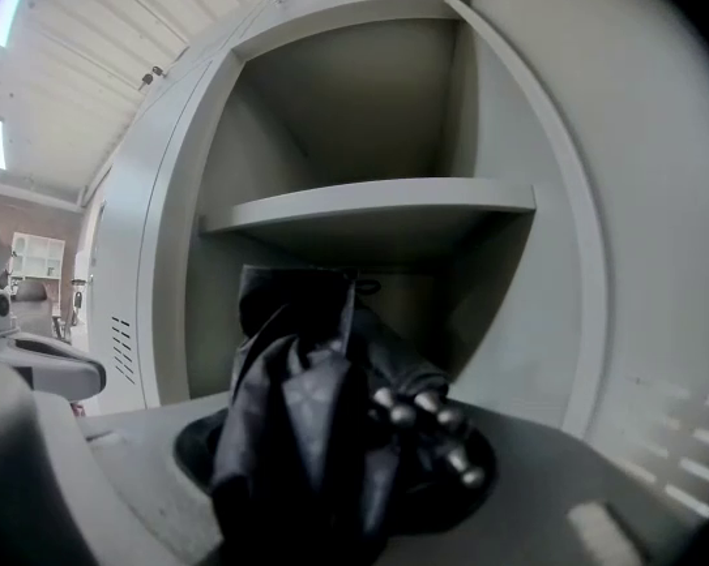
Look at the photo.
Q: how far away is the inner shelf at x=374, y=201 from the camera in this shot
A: ~12.6 cm
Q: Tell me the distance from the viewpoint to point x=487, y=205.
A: ~11.4 cm
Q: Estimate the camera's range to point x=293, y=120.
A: ~26.7 cm
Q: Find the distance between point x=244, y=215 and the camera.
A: ~14.7 cm
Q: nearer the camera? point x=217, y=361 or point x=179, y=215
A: Point x=179, y=215
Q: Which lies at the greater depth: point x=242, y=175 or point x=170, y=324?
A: Point x=242, y=175
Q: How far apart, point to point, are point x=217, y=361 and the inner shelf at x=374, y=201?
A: ~20.4 cm
